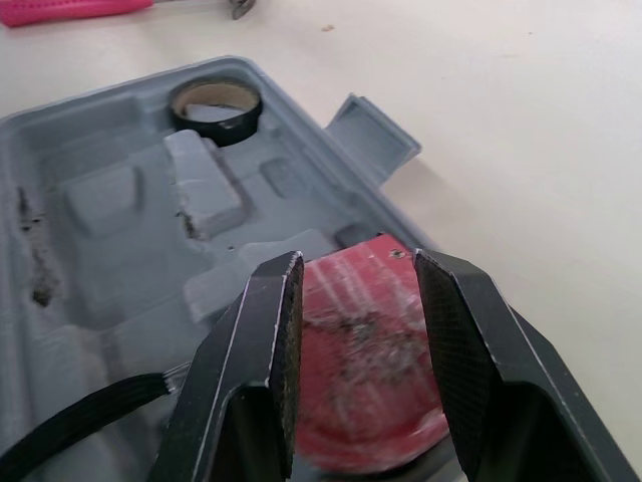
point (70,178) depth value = 159 millimetres
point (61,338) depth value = 105 millimetres
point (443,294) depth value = 77 millimetres
